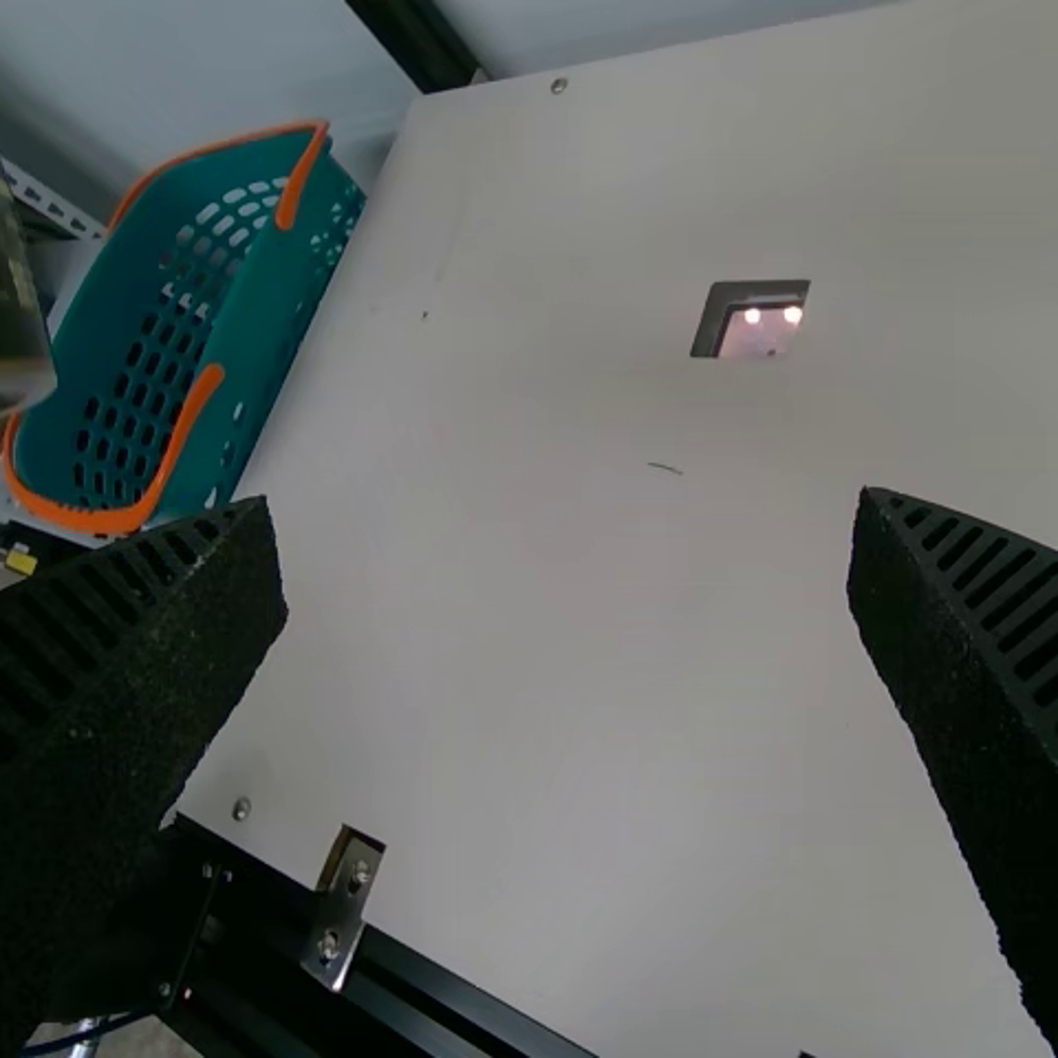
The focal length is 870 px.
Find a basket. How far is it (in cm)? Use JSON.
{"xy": [188, 318], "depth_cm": 86.8}
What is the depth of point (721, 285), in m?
0.511
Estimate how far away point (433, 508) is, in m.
0.561
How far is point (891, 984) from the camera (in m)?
0.340
